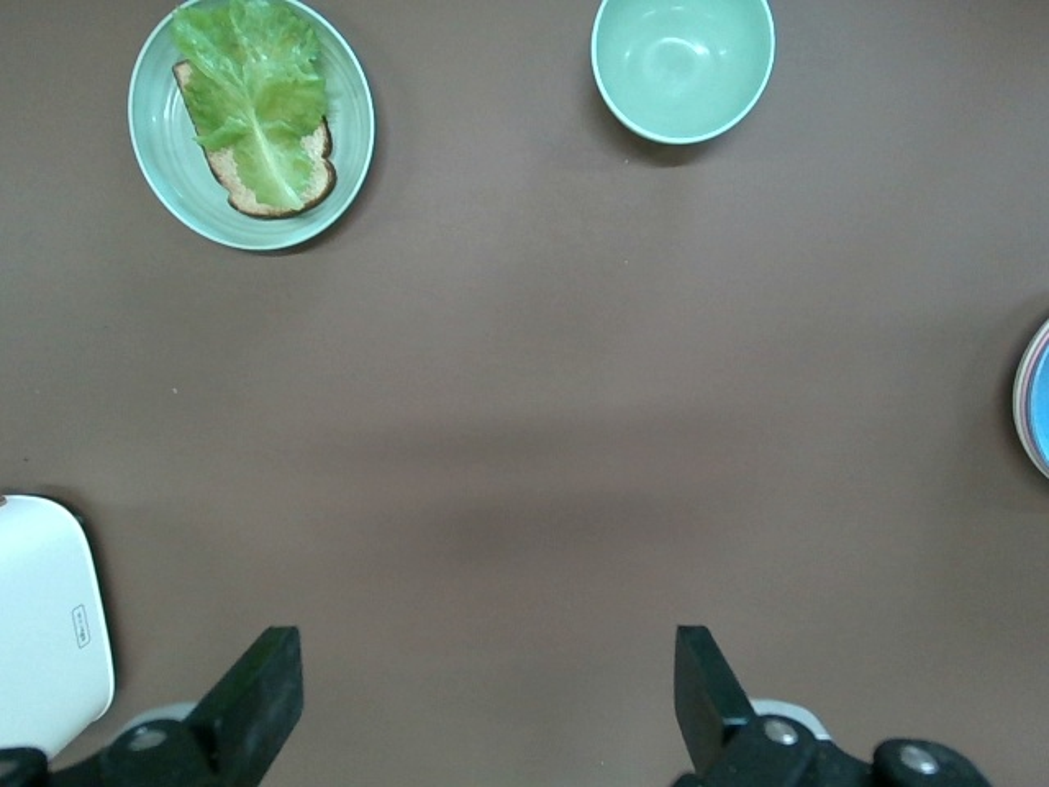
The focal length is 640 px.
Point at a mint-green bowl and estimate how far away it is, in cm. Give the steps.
Pixel: (682, 66)
Edges: (594, 72), (769, 72)
Size in pixels = 769 − 594 = 175 px
Real size ≈ 13.1 cm
Depth = focal length × real size ÷ size in pixels = 640 × 13.1 ÷ 175 = 47.9 cm
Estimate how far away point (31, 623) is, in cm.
51.8
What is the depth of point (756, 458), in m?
0.566
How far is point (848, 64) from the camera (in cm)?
50.7
